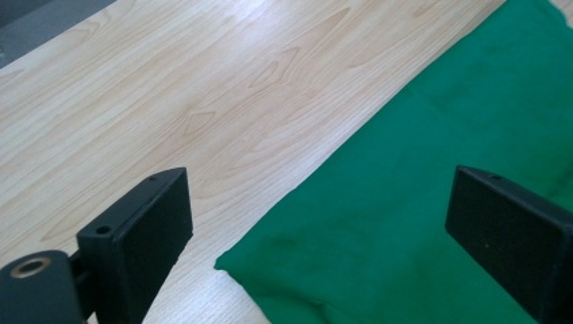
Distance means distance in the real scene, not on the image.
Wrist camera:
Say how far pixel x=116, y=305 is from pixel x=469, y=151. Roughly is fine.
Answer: Best guess: 24 cm.
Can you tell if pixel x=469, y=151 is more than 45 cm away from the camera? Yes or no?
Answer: No
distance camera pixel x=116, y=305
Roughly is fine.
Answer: Its depth is about 6 cm.
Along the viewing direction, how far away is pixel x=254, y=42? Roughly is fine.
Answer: It's roughly 28 cm from the lens.
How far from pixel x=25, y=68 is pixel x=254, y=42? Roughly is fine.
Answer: About 22 cm apart.
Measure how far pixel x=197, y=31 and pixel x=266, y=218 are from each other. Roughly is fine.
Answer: approx 20 cm
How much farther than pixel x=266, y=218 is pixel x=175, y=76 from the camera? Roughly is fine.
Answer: It's 6 cm deeper.
